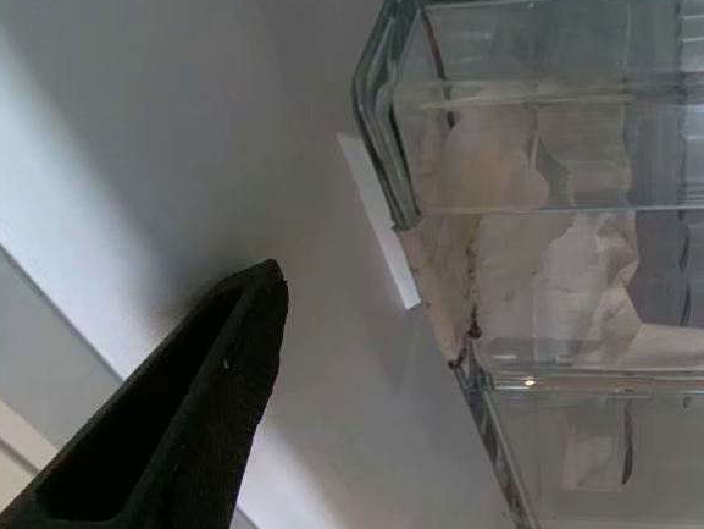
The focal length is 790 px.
Distance of pixel (x=106, y=145) from the lens in cm? Depth: 11.3 cm.
Distance of pixel (x=227, y=175) from the lens in cm? Depth: 13.1 cm.
Distance of pixel (x=265, y=265) from the lens in cm? Depth: 12.8 cm.
Distance of pixel (x=23, y=295) from the lens in cm? Depth: 12.1 cm.
Distance of pixel (x=176, y=222) from the lens in cm? Depth: 12.4 cm.
